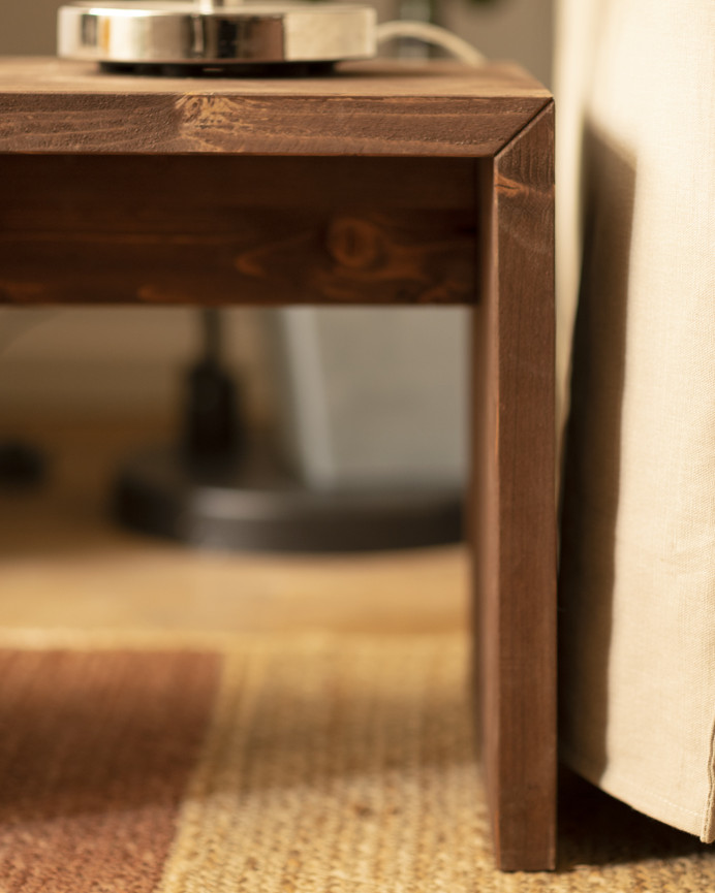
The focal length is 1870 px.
What's the span of the black lamp base at <275, 507> along its longest direction? A rough figure will do.
around 0.3 m
How far does the camera sit from the black lamp base at <275, 507>? A rough figure will do.
around 1.4 m
